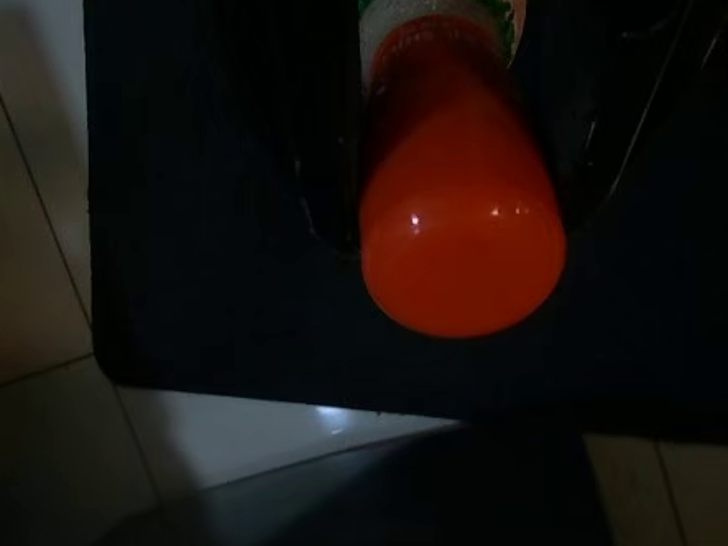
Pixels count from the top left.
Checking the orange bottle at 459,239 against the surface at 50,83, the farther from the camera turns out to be the surface at 50,83.
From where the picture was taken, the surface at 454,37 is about 9.6 cm away.
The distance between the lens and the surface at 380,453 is 69.6 cm.
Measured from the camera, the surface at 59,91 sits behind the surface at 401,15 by 63.9 cm.
